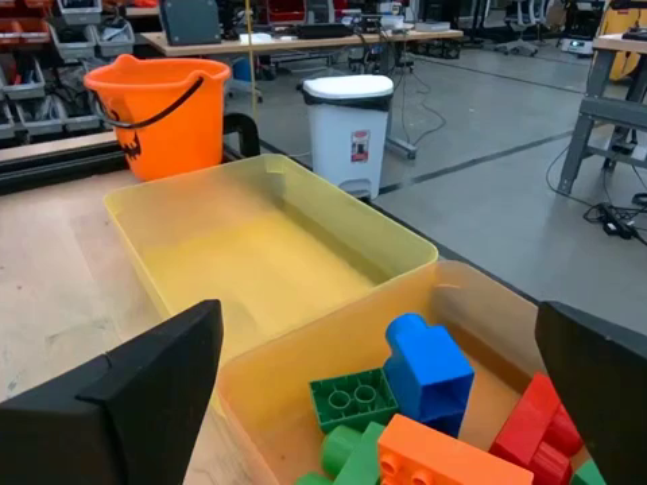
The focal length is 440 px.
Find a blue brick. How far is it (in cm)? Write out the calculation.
Location: (427, 368)
Edges: (391, 356), (470, 391)
Size in the image = √((470 − 391)² + (391 − 356)²) = 86 px
Physical size ≈ 4.7 cm
Distance from the camera = focal length × physical size ÷ size in the image = 440 × 4.7 ÷ 86 = 24.0 cm
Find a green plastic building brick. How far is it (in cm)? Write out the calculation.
Location: (353, 398)
Edges: (315, 410), (392, 395)
Size in the image = √((392 − 315)² + (410 − 395)²) = 78 px
Physical size ≈ 4.8 cm
Distance from the camera = focal length × physical size ÷ size in the image = 440 × 4.8 ÷ 78 = 27.1 cm
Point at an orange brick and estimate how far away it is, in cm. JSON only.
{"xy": [425, 458], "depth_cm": 19.1}
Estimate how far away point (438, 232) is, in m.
2.145
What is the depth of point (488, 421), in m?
0.275
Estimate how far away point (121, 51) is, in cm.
188.1
